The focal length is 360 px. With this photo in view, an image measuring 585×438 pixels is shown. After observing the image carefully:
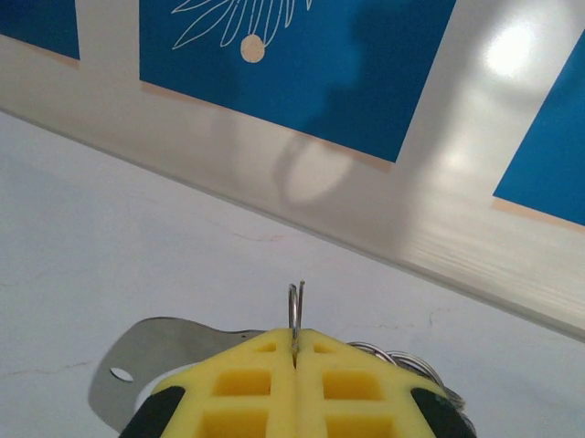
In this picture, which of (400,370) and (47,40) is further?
(47,40)

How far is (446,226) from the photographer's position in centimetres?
47.7

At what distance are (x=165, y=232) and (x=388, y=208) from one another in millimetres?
298

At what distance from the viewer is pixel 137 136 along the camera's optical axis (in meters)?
0.612

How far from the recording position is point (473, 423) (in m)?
0.307

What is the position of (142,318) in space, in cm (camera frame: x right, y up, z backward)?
(-13.8, -9.2, -33.3)

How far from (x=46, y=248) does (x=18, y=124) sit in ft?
1.278

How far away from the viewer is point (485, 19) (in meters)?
0.376

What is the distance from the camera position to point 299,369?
0.231 feet

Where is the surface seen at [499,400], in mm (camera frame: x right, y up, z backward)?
(197, -171, -335)

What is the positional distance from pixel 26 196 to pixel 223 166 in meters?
0.264

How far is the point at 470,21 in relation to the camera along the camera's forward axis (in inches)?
15.01

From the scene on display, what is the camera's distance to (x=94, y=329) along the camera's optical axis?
1.020 feet

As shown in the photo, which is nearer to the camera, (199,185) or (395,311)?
(395,311)

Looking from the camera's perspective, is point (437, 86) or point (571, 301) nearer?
point (437, 86)

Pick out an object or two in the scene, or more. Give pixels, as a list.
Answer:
- keyring (294, 305)

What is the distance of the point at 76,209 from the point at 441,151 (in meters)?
0.465

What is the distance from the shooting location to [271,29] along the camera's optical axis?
46.0 centimetres
